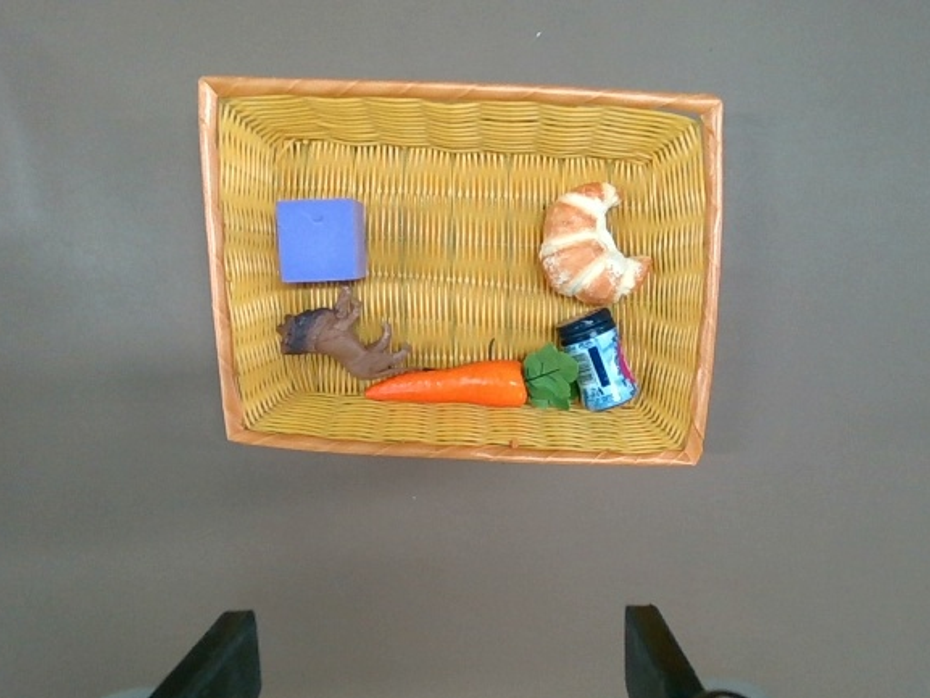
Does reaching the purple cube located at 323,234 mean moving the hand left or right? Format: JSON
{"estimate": "left"}
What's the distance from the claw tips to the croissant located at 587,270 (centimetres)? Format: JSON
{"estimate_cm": 38.5}
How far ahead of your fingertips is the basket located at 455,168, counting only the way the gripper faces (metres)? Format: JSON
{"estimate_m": 0.391}
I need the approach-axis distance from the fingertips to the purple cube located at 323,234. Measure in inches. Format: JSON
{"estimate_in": 13.3}
